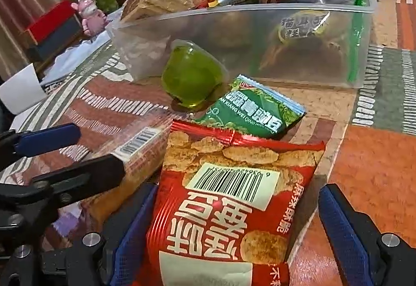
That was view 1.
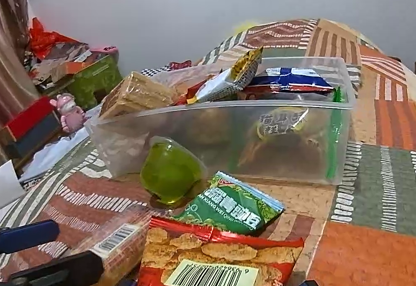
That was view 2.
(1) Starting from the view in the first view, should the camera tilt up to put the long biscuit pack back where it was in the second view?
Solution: yes
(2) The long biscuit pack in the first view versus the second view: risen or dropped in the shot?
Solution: risen
